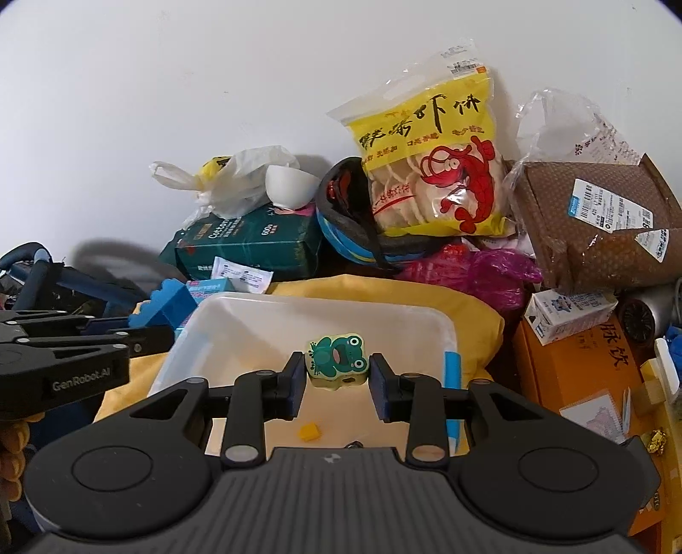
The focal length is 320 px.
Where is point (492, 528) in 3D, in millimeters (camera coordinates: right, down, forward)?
(25, 39, 36)

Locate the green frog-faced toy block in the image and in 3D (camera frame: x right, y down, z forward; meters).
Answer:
[336,356], at (0.000, 0.030, 0.135)

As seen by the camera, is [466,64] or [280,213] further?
[280,213]

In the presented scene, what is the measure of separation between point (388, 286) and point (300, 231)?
7.10 inches

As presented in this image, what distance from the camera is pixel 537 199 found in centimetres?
32.8

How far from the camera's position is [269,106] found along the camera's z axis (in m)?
0.518

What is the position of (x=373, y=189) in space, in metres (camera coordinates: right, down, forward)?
(0.058, -0.158, 0.503)

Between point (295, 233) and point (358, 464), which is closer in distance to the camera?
point (358, 464)

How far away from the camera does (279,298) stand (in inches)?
13.06

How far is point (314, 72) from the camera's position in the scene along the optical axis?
1.511 ft

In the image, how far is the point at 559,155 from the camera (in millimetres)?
369

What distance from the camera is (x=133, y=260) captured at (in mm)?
896

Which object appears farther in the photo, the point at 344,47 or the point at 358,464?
the point at 344,47

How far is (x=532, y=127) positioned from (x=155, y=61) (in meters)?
0.704

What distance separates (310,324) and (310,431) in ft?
0.428

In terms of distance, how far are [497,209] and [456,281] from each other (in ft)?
0.375

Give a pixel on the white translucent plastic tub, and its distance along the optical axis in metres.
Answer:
[443,328], 0.277 metres

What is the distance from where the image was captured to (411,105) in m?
0.437

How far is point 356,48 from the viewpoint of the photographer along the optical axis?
1.371 feet
